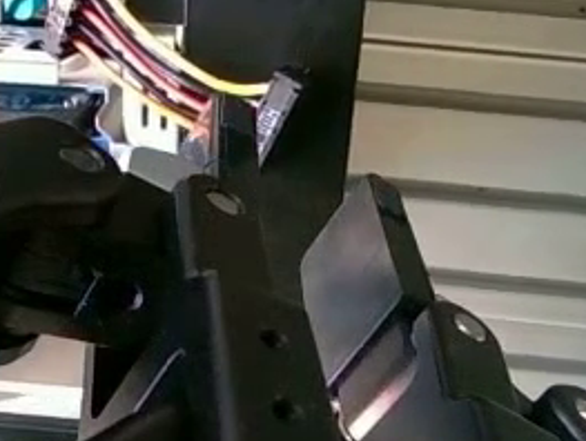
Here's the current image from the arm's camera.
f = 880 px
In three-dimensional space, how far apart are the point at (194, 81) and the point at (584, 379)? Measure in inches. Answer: 12.1 inches.
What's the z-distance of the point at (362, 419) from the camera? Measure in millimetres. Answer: 124 millimetres.
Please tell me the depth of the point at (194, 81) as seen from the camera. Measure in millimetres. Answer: 180 millimetres.
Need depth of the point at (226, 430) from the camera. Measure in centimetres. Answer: 7.7 centimetres.
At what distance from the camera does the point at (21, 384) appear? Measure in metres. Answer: 0.225 metres.
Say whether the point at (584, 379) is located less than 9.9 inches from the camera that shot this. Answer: Nope.
